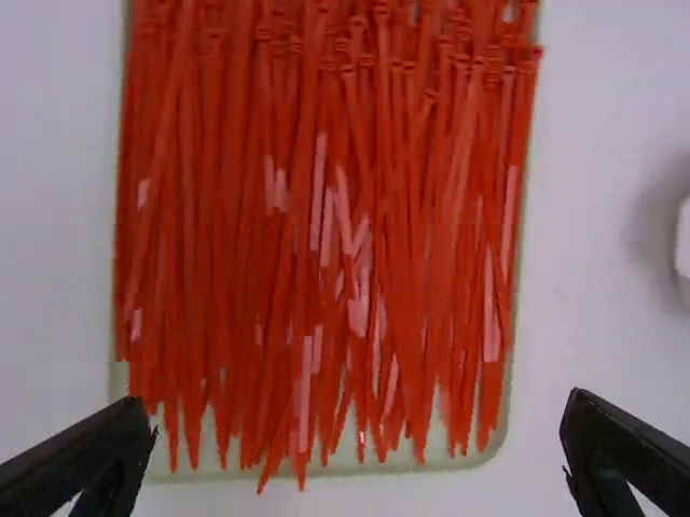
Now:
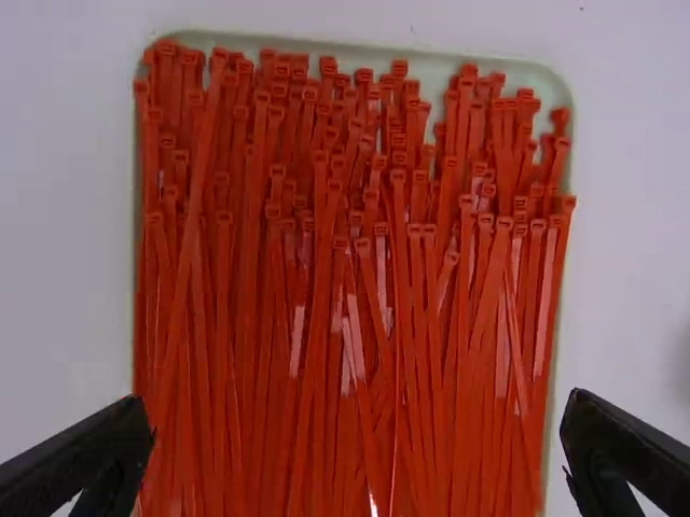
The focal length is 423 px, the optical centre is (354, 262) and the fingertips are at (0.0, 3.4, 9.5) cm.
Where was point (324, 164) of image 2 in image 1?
out of view
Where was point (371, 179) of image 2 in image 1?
[357, 8]
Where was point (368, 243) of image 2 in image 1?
[353, 72]
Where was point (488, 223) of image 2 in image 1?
[464, 65]
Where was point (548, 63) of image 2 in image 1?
out of view
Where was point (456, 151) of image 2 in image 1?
out of view
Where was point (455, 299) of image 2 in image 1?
[433, 138]
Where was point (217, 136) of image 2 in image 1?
out of view
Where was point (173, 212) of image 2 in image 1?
[164, 23]
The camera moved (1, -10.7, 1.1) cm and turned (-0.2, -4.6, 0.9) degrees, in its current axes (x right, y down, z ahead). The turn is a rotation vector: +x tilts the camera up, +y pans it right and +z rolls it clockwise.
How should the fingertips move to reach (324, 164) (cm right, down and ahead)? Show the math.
Match in image 1: out of view, so can't triangulate
Depth ≈ 23.9 cm
Right of the camera = (x − centre x) × depth / focal length = (324 − 354) × 23.9 / 423 = -1.7 cm
Down from the camera = (y − centre y) × depth / focal length = (164 − 262) × 23.9 / 423 = -5.5 cm
From the fingertips = (right, down, depth) − fingertips = (-1.7, -5.5, 23.9) − (0.0, 3.4, 9.5) = (-1.7, -8.9, 14.4) cm
If I closed now, would that point be between the fingertips? no
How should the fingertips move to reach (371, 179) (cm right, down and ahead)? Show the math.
Match in image 1: (357, 8)
Lens distortion: small
Corrected for the turn = (357, 8) rotated by (0.2, 4.6, -0.9) degrees = (387, 5)
Shift in y = 5 − 179 = -174 px
Pixels from centre = 5 − 262 = -257 px
Depth = (focal length × move down − pixels from centre × move ahead) / shift = (423 × (-10.7) − (-257) × 1.1) / (-174) = (-4526.1 − (-282.7)) / (-174) = -4243.4 / (-174) = 24.4 cm
Right of the camera = (x − centre x) × depth / focal length = (371 − 354) × 24.4 / 423 = 1.0 cm
Down from the camera = (y − centre y) × depth / focal length = (179 − 262) × 24.4 / 423 = -4.8 cm
From the fingertips = (right, down, depth) − fingertips = (1.0, -4.8, 24.4) − (0.0, 3.4, 9.5) = (1.0, -8.2, 14.9) cm
If I closed now, would that point be between the fingertips? no
